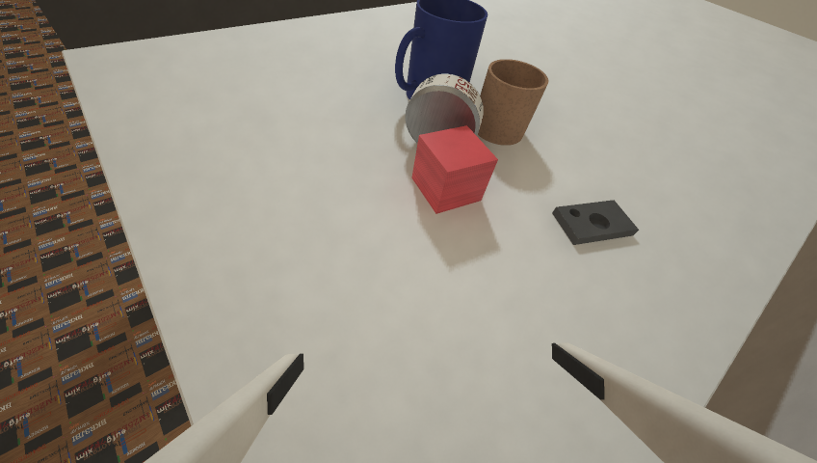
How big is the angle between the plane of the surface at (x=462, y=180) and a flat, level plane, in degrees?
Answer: 90°
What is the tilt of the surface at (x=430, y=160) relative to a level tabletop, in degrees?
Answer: 90°
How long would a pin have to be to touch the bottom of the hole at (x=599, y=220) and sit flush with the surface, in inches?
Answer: 0.3 inches
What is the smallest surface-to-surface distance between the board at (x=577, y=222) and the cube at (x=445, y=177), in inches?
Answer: 3.1 inches
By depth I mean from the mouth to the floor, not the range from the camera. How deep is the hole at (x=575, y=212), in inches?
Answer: 0.3 inches
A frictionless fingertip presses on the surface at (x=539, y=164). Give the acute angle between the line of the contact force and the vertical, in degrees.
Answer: 0°
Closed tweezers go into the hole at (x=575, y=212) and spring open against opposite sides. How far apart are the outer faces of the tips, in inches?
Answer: 0.5 inches
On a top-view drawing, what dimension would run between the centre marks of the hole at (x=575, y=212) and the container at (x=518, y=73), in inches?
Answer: 6.5 inches
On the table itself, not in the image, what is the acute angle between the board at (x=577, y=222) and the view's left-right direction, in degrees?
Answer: 14°
